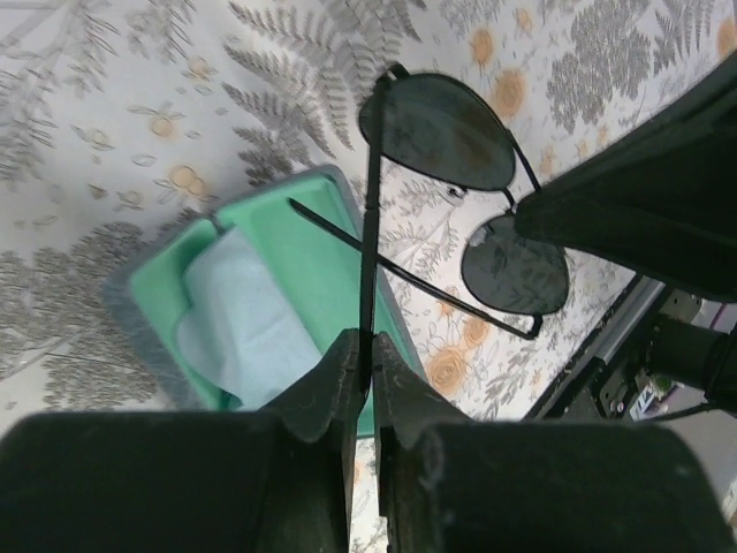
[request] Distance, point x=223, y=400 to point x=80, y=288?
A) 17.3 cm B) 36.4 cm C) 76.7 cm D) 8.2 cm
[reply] D
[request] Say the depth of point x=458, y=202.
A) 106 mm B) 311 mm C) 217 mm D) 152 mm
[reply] B
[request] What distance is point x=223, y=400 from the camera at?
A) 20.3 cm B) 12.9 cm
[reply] A
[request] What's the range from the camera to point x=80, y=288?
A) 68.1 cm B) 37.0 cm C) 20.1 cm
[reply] C
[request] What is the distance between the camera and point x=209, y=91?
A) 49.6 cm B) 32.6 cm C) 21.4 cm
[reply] C
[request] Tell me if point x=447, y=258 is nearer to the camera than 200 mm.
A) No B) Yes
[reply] A
